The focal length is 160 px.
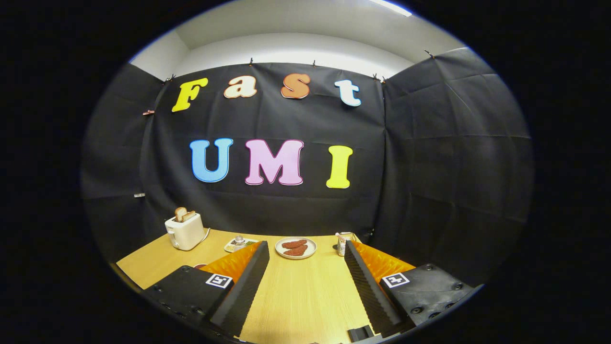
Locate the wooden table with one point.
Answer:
(306, 297)

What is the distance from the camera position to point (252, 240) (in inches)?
28.86

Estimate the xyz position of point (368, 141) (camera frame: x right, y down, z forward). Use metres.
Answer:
(0.439, -0.250, 1.020)

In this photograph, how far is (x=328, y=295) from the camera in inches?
13.39

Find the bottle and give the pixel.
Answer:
(344, 243)

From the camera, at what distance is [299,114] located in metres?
0.967

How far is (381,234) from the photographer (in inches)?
37.05

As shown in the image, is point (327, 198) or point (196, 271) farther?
point (327, 198)

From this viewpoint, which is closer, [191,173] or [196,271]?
[196,271]

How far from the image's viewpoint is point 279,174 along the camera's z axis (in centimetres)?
92.8

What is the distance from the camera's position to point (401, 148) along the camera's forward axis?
0.899m

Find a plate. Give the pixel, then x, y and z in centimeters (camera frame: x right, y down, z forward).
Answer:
(296, 248), at (-4.5, 41.8, 67.1)

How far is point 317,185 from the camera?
955mm

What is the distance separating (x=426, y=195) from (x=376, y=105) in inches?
33.68

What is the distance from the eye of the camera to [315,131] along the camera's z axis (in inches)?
38.35

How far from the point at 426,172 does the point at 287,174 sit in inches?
32.21

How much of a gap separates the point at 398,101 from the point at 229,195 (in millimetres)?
1387

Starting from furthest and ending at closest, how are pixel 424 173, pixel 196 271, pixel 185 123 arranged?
pixel 185 123, pixel 424 173, pixel 196 271

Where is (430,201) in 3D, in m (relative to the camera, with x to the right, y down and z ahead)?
(0.668, 0.174, 0.631)

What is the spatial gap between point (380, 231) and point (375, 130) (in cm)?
84.2
